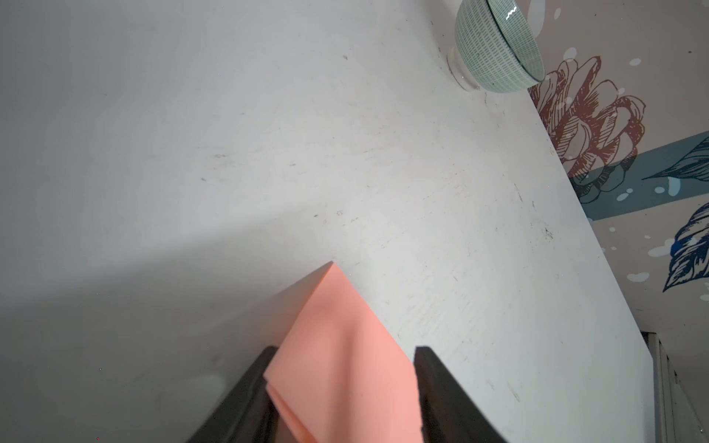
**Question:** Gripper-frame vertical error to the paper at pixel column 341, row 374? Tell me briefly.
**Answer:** Looks like 4 mm down.

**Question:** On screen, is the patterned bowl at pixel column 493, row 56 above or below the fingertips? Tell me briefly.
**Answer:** In the photo, the patterned bowl at pixel column 493, row 56 is above the fingertips.

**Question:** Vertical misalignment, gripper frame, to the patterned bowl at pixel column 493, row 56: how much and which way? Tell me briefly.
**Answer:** Looks like 107 mm up.

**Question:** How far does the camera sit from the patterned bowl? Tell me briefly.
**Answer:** Approximately 224 mm.

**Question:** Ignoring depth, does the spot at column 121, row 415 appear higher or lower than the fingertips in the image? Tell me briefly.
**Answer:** The spot at column 121, row 415 is lower in the image.

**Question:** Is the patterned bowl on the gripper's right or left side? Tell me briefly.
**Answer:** Right, that's it.

